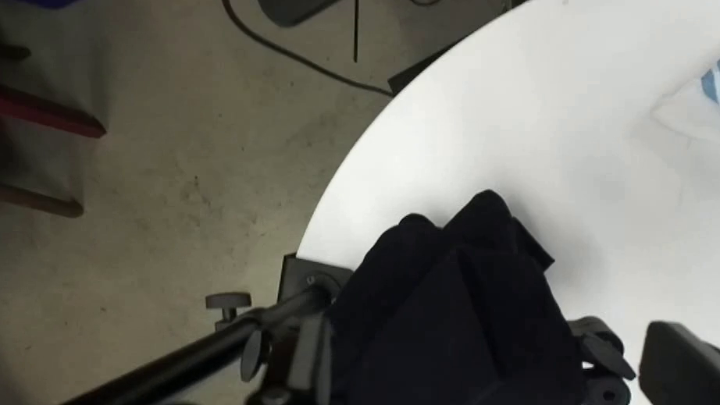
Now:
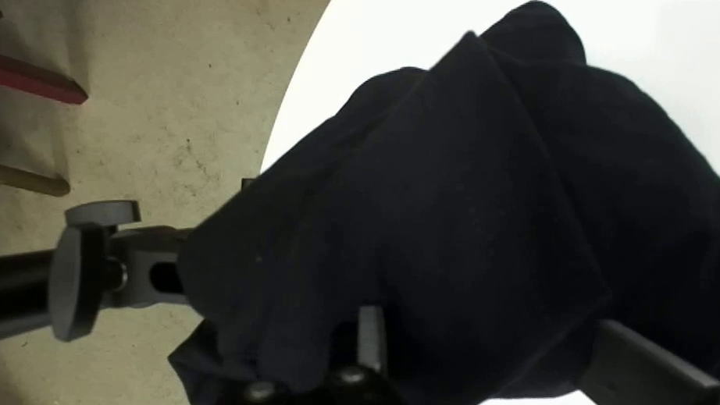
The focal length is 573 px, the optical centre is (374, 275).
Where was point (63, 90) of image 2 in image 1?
[84, 126]
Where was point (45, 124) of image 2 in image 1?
[64, 153]
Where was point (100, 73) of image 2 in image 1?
[118, 113]
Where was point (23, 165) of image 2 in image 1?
[42, 188]
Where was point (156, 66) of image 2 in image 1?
[171, 111]
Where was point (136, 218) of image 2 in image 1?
[248, 303]
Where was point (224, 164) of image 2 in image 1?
[227, 200]
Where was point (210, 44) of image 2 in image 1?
[221, 97]
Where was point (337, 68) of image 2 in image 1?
[354, 190]
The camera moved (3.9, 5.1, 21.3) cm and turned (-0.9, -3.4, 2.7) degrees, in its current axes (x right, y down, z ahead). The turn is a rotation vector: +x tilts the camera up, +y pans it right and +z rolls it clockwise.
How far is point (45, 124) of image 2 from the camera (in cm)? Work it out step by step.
Same point in image 1: (64, 153)
Lens distortion: small
With the camera's turn undone = (64, 153) rotated by (0.9, 3.4, -2.7) degrees = (100, 161)
Parallax in x = 100 - 45 = 55 px
Pixels from centre = 100 - 374 = -274 px
Depth = (focal length * move right - pixels from centre * move ahead) / parallax = (573 * 3.9 - (-274) * 21.3) / 55 = (2234.7 - (-5836.2)) / 55 = 8070.9 / 55 = 146.7 cm
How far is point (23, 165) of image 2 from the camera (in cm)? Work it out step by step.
Same point in image 1: (42, 188)
Lens distortion: small
With the camera's turn undone = (42, 188) rotated by (0.9, 3.4, -2.7) degrees = (81, 196)
Parallax in x = 81 - 23 = 58 px
Pixels from centre = 81 - 374 = -293 px
Depth = (focal length * move right - pixels from centre * move ahead) / parallax = (573 * 3.9 - (-293) * 21.3) / 58 = (2234.7 - (-6240.9)) / 58 = 8475.6 / 58 = 146.1 cm
